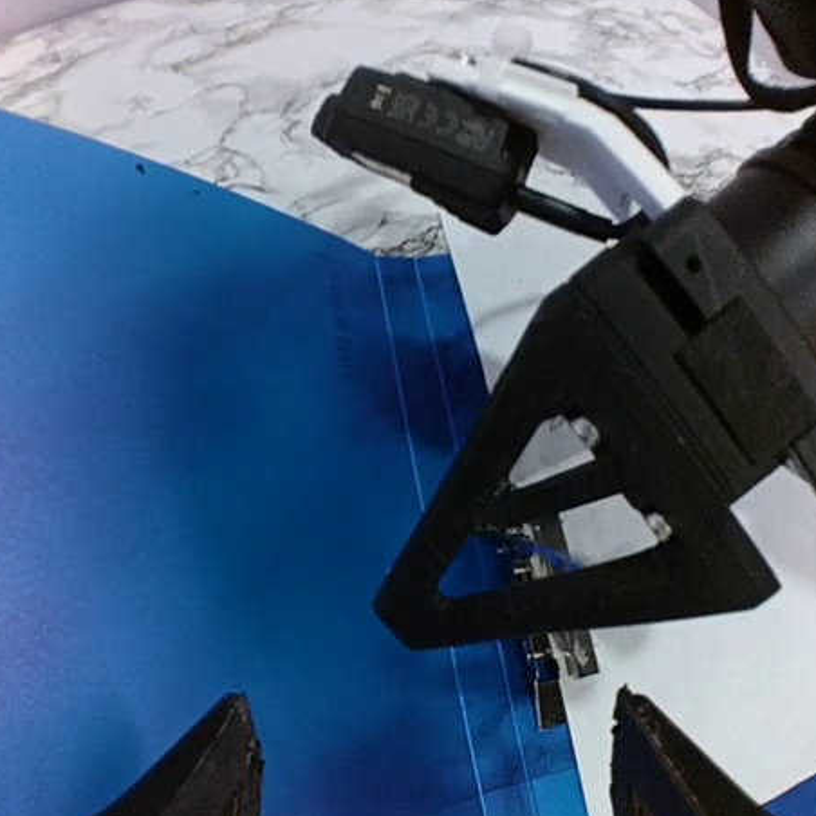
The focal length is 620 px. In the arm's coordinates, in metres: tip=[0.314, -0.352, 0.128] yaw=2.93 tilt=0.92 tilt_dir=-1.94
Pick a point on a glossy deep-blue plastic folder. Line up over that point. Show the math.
Glossy deep-blue plastic folder: at (163, 417)
Spot straight below the gripper: (371, 717)
Gap right in the image ≈ -0.085 m
Gap up in the image ≈ 0.104 m
Image right, in the arm's axes = (cos(yaw), sin(yaw)) = (cos(2.93), sin(2.93)) = (-0.978, 0.210)
Image up, in the arm's axes = (-sin(yaw), cos(yaw)) = (-0.210, -0.978)
Move = gap right × image right + gap up × image up = -0.085 × (-0.978, 0.210) + 0.104 × (-0.210, -0.978) = (0.061, -0.120) m
New position = tip + move = (0.314, -0.352) + (0.061, -0.120) = (0.375, -0.472) m
Length of the move = √(0.061² + (-0.120)²) = 0.135 m
Lined up to begin with (within 0.02 m)? 0.135 ≥ 0.02, so no
